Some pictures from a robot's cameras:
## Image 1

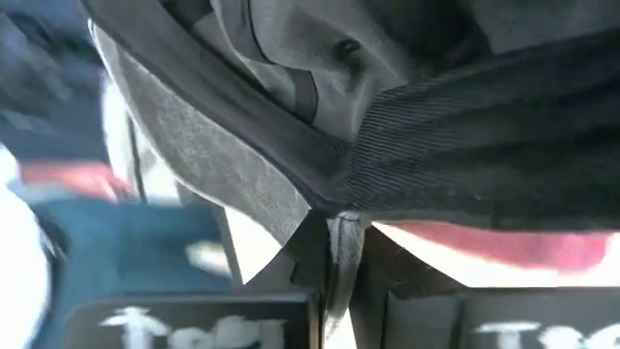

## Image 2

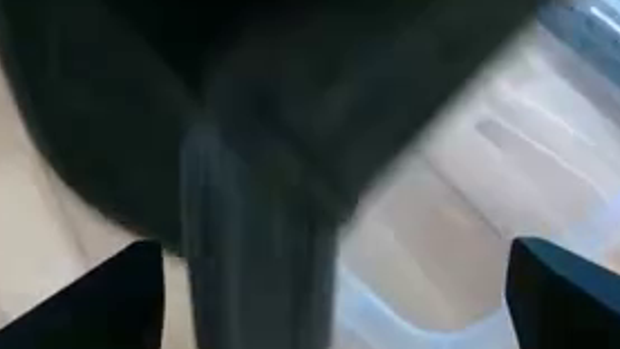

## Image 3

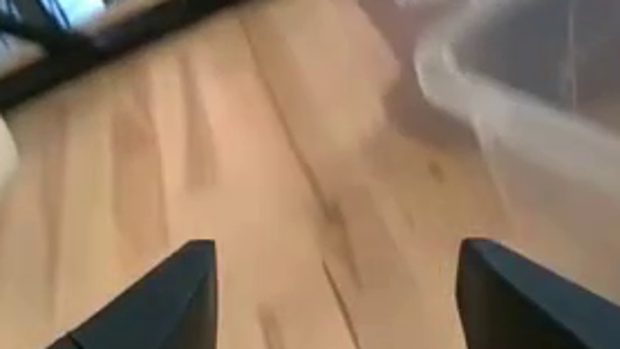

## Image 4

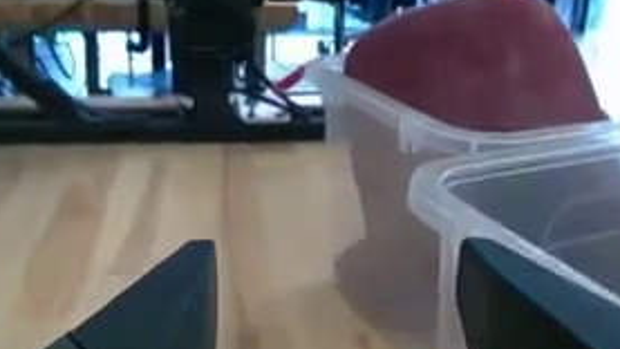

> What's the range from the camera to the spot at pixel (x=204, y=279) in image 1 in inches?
about 23.0 inches
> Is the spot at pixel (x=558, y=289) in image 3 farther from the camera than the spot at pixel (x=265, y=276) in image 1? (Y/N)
Y
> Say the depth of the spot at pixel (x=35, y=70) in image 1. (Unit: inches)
about 24.6 inches
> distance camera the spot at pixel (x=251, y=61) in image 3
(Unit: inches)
about 25.7 inches
